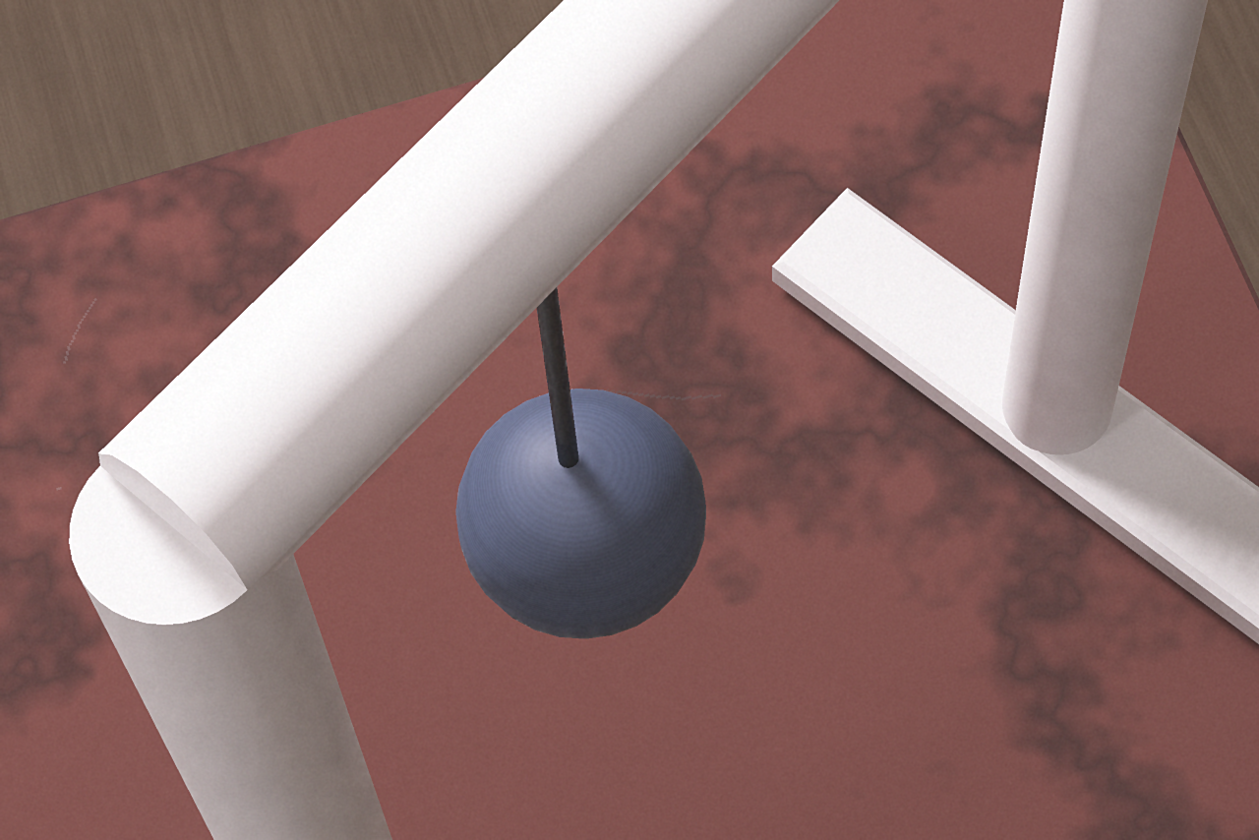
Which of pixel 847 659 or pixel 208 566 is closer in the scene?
pixel 208 566

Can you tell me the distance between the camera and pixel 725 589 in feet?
2.558

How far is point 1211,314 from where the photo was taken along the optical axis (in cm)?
80.7

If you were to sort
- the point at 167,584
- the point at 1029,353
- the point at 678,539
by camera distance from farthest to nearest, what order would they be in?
the point at 1029,353 → the point at 678,539 → the point at 167,584

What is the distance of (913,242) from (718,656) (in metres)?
0.119

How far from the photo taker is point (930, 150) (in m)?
0.831

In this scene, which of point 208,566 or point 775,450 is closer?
point 208,566

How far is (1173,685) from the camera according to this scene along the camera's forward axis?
0.764 meters

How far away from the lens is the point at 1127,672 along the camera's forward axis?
76.6cm

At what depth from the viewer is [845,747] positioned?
761 millimetres

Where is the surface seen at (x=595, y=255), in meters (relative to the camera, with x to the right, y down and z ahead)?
(-0.009, -0.043, 0.822)

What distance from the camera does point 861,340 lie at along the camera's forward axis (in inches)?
31.44

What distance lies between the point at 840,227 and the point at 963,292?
0.036 m

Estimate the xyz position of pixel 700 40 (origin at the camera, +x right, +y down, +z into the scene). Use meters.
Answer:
(0.010, -0.052, 0.430)

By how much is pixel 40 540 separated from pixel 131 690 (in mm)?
48

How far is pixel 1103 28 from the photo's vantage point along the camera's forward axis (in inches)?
23.81

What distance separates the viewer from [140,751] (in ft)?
2.518

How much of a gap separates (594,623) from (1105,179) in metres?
0.184

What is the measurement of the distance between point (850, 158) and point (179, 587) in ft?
1.465

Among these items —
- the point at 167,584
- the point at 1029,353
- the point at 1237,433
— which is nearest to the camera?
the point at 167,584

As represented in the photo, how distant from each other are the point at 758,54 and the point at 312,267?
71 mm

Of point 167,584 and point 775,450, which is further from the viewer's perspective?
point 775,450

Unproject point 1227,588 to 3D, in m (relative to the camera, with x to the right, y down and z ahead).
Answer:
(0.144, 0.041, 0.759)
